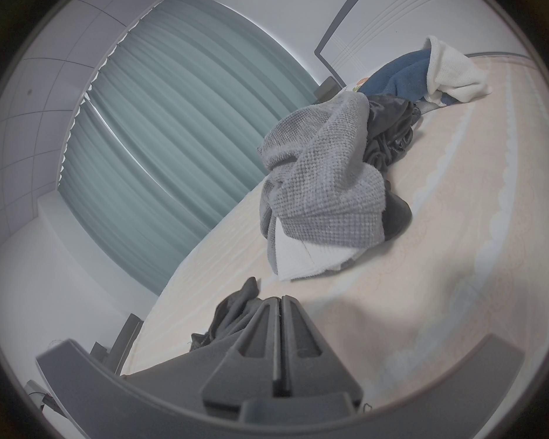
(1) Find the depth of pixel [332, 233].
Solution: About 9.6 cm.
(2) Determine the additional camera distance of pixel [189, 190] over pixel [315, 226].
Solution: About 120.8 cm.
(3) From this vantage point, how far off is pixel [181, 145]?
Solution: About 113.0 cm.
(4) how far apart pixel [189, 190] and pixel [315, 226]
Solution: About 149.1 cm.
